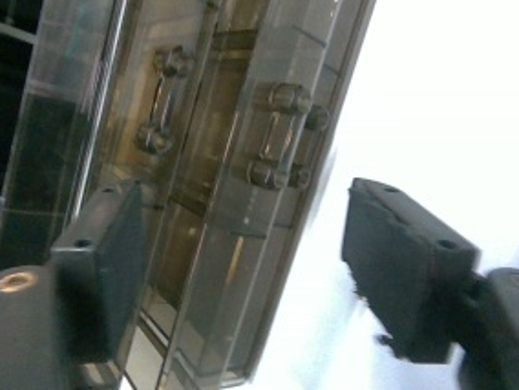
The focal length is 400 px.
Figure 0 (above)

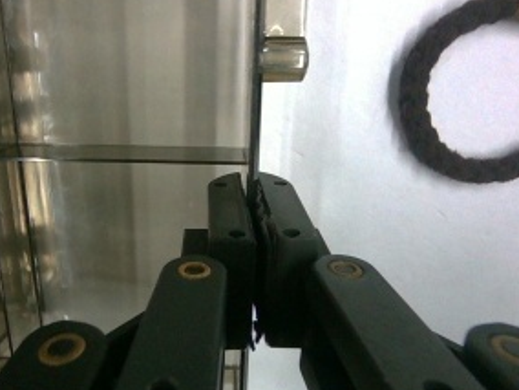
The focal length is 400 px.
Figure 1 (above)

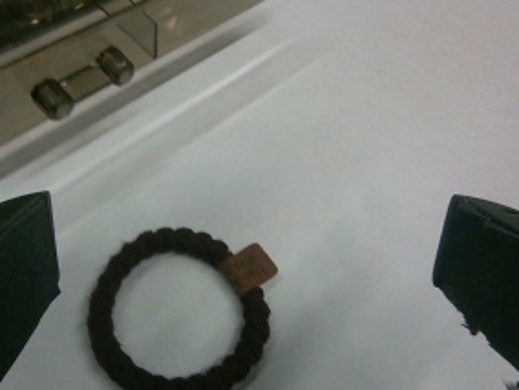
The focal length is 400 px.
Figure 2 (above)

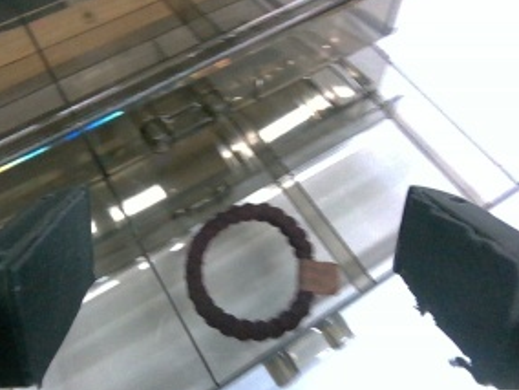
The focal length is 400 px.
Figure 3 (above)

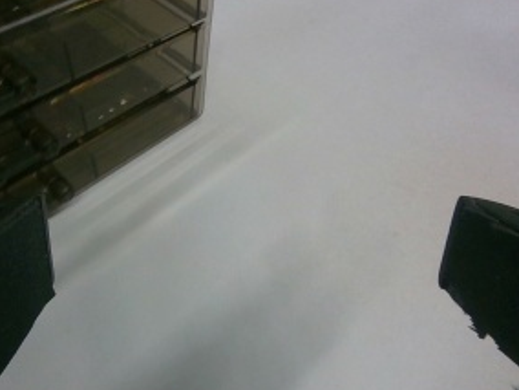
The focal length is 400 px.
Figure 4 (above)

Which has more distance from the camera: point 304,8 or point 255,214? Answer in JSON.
{"value": "point 304,8"}
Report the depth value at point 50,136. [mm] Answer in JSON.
{"value_mm": 160}
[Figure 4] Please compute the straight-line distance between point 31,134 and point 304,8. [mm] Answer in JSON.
{"value_mm": 275}
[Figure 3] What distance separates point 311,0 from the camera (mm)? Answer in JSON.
{"value_mm": 158}
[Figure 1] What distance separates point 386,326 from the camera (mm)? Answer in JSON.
{"value_mm": 61}
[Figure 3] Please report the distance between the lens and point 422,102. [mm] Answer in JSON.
{"value_mm": 269}
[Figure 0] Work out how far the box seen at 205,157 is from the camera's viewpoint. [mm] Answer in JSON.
{"value_mm": 141}
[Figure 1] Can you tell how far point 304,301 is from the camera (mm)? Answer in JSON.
{"value_mm": 78}
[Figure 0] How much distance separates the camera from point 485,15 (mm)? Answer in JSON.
{"value_mm": 142}
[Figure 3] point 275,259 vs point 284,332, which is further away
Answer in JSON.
{"value": "point 275,259"}
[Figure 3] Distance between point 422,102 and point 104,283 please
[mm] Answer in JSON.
{"value_mm": 224}
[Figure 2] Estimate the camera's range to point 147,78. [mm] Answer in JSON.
{"value_mm": 185}
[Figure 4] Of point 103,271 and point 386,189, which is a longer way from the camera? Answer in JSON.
{"value": "point 386,189"}
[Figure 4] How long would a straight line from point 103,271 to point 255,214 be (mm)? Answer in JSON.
{"value_mm": 85}
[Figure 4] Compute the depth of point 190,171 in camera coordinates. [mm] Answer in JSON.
{"value_mm": 227}
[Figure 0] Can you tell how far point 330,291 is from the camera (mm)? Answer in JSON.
{"value_mm": 169}
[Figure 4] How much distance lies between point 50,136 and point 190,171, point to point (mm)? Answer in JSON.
{"value_mm": 85}
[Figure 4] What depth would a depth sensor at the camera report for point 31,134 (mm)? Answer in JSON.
{"value_mm": 155}
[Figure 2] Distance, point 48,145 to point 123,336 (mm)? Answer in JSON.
{"value_mm": 87}
